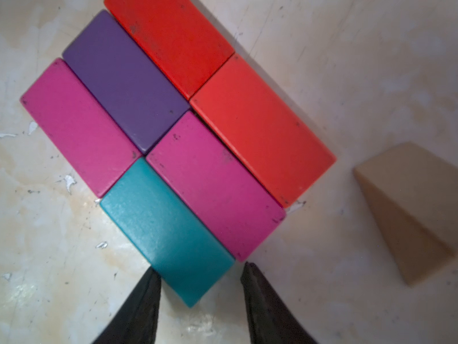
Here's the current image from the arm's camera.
Prompt: Would a ruler show the teal block at 165,229 as wider than 0.01 m? (Y/N)
Response: Y

Prompt: Actual length of the teal block at 165,229, please. Use m. Tell me briefly.
Response: Best guess, 0.060 m.

